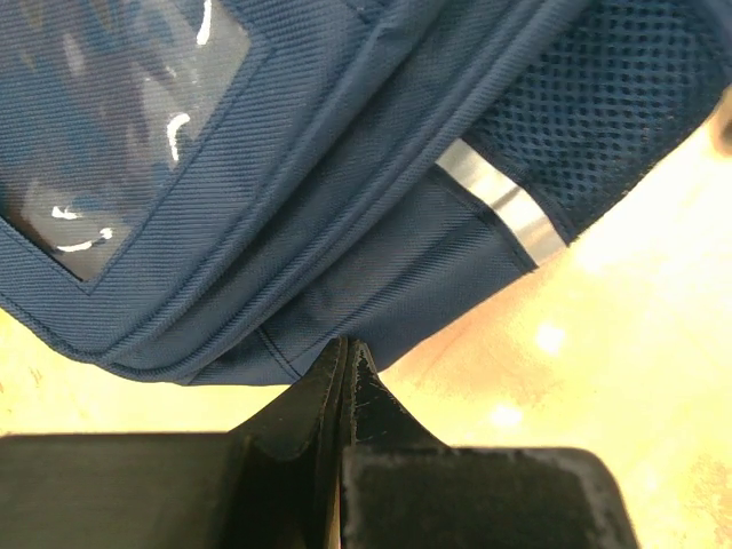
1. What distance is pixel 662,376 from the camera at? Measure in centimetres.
~17.6 cm
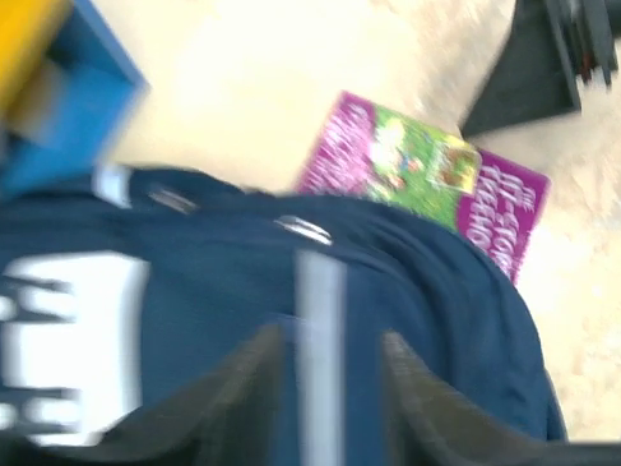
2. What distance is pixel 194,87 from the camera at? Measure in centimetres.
~47.5 cm
